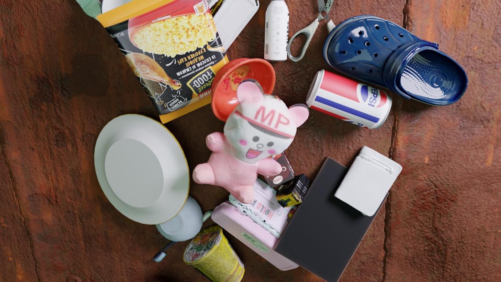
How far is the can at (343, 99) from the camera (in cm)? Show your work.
Endpoints: (309, 86), (388, 115)
Actual size ≈ 14.6 cm
Size in the image = √((388 - 309)² + (115 - 86)²) = 84 px
Focal length ≈ 360 px
Distance from the camera = focal length · actual size / size in the image = 360 · 14.6 / 84 = 62.6 cm
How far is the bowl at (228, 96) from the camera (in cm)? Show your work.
Endpoints: (210, 104), (273, 67)
Actual size ≈ 12.8 cm
Size in the image = √((273 - 210)² + (104 - 67)²) = 73 px
Distance from the camera = focal length · actual size / size in the image = 360 · 12.8 / 73 = 63.1 cm
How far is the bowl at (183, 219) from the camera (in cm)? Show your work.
Endpoints: (163, 236), (199, 205)
Actual size ≈ 9.8 cm
Size in the image = √((199 - 163)² + (236 - 205)²) = 48 px
Distance from the camera = focal length · actual size / size in the image = 360 · 9.8 / 48 = 73.5 cm
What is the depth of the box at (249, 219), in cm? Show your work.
Endpoints: (217, 205), (299, 266)
Actual size ≈ 20.8 cm
Size in the image = √((299 - 217)² + (266 - 205)²) = 102 px
Distance from the camera = focal length · actual size / size in the image = 360 · 20.8 / 102 = 73.4 cm
